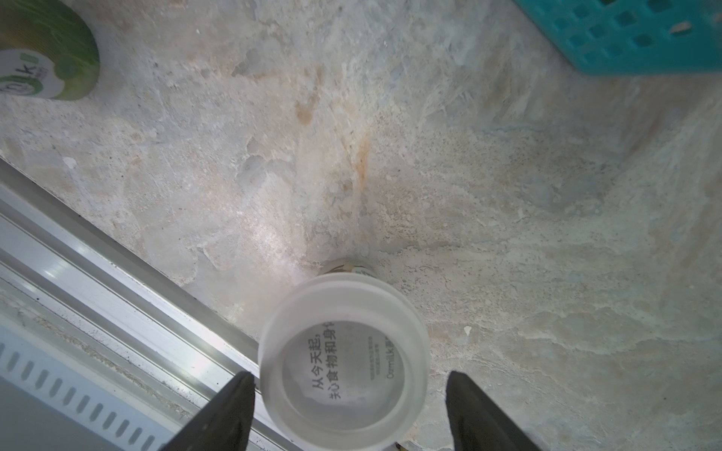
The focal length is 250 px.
<question>Is the target, the teal basket seen at (615, 36), left or right of where the fingers are? Tell me briefly.</question>
<answer>Looks like right.</answer>
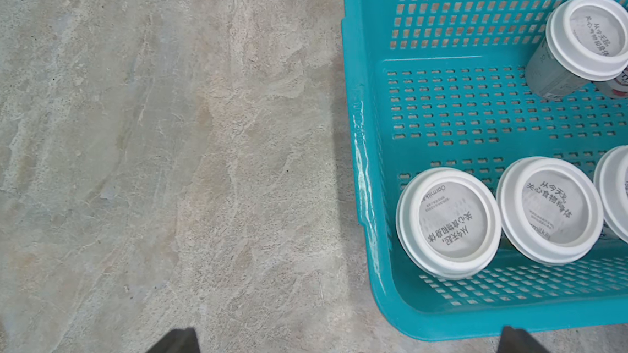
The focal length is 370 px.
<question>Is the target, the teal basket seen at (447, 7), left or right of where the fingers are? Tell me briefly.</question>
<answer>Looks like right.</answer>
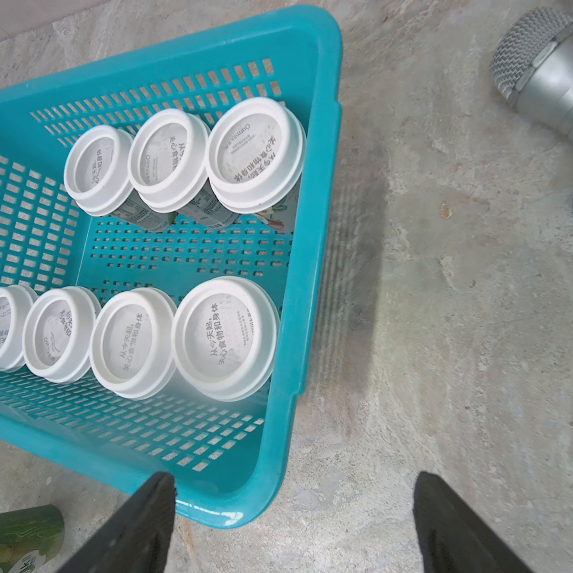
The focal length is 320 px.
<question>Is the target, the yogurt cup seen at (258, 142), left or right of where the fingers are? Tell me briefly.</question>
<answer>Looks like left.</answer>
